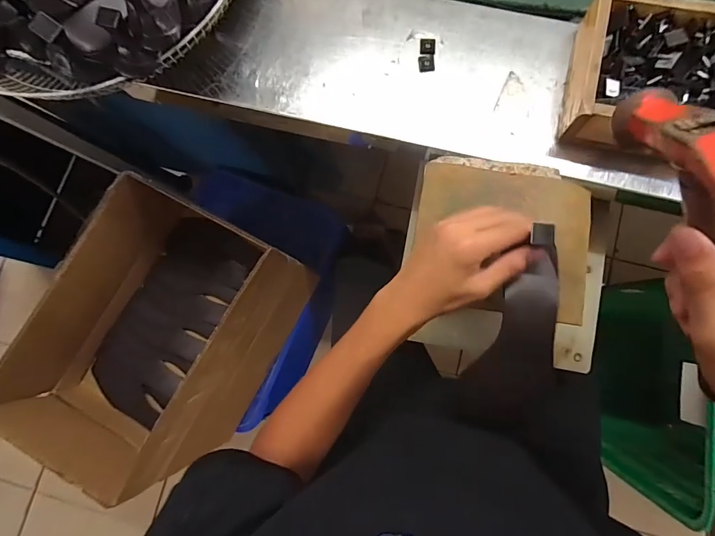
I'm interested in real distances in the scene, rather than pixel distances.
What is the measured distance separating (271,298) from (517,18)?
594 millimetres

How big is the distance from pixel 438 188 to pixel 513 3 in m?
0.305

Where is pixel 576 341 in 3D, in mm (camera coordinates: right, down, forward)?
(310, 103, 506)

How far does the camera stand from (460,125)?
44.7 cm

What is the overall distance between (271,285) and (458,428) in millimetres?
442

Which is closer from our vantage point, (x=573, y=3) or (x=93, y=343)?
(x=573, y=3)

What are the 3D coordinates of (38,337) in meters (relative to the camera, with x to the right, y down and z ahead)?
(-0.557, 0.122, 0.715)

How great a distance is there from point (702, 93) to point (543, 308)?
31.5 cm

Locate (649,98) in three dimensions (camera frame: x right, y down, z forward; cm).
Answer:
(18.3, -10.6, 21.9)

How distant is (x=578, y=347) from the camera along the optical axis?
505mm

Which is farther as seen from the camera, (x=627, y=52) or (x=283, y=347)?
(x=283, y=347)

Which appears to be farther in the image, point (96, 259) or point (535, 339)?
point (96, 259)

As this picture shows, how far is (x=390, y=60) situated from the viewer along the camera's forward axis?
46.3 centimetres

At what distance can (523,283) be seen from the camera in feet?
1.053

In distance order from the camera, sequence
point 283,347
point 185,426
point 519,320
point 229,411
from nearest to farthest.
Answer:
point 519,320 → point 185,426 → point 229,411 → point 283,347

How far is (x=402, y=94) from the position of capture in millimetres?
459

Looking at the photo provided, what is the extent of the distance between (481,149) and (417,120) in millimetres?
86

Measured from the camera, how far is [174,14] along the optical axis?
38.6 centimetres

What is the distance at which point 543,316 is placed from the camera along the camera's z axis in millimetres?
318

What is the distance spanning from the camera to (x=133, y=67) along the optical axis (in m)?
0.422

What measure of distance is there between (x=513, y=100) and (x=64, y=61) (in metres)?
0.480

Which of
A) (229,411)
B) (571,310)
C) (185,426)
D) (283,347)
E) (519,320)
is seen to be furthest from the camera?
(283,347)

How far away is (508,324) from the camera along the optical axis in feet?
1.083
